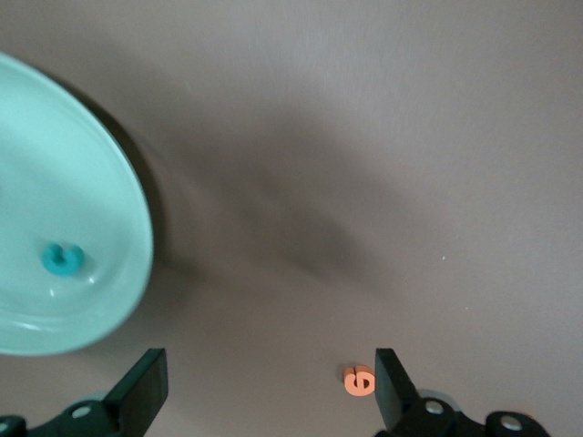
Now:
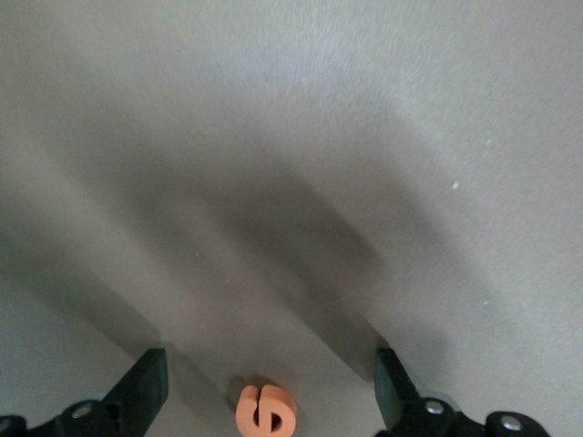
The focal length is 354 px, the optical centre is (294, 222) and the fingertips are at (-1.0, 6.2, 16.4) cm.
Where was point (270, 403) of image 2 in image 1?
[362, 374]
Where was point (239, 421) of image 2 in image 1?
[346, 385]
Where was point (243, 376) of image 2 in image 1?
[344, 363]
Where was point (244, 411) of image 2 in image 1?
[349, 380]
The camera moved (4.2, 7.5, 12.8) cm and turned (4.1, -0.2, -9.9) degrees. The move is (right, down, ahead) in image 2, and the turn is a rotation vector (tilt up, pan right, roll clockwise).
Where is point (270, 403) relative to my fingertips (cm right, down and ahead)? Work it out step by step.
In image 1: (362, 374)
Lens distortion: small
Corrected for the turn = (362, 374) rotated by (-4.1, 0.2, 9.9) degrees = (335, 415)
Shift in x = 335 - 270 = 65 px
Pixels from centre = 335 - 294 = 41 px
Depth = (focal length * move right - pixels from centre * move ahead) / shift = (354 * 4.2 - 41 * 12.8) / 65 = (1486.8 - 524.8) / 65 = 962 / 65 = 14.8 cm
Right of the camera = (x - centre x) * depth / focal length = (270 - 294) * 14.8 / 354 = -1.0 cm
Down from the camera = (y - centre y) * depth / focal length = (403 - 222) * 14.8 / 354 = 7.6 cm
From the fingertips = (right, down, depth) - fingertips = (-1.0, 7.6, 14.8) - (-1.0, 6.2, 16.4) = (0.0, 1.4, -1.6) cm
Would closing now pinch that exact spot? maybe
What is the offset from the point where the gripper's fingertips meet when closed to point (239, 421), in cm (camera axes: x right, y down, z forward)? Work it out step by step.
In image 1: (346, 385)
Lens distortion: small
Corrected for the turn = (346, 385) rotated by (-4.1, 0.2, 9.9) degrees = (317, 424)
Shift in x = 317 - 239 = 78 px
Pixels from centre = 317 - 294 = 23 px
Depth = (focal length * move right - pixels from centre * move ahead) / shift = (354 * 4.2 - 23 * 12.8) / 78 = (1486.8 - 294.4) / 78 = 1192.4 / 78 = 15.3 cm
Right of the camera = (x - centre x) * depth / focal length = (239 - 294) * 15.3 / 354 = -2.4 cm
Down from the camera = (y - centre y) * depth / focal length = (421 - 222) * 15.3 / 354 = 8.6 cm
From the fingertips = (right, down, depth) - fingertips = (-2.4, 8.6, 15.3) - (-1.0, 6.2, 16.4) = (-1.4, 2.4, -1.1) cm
Would closing now pinch that exact spot? no
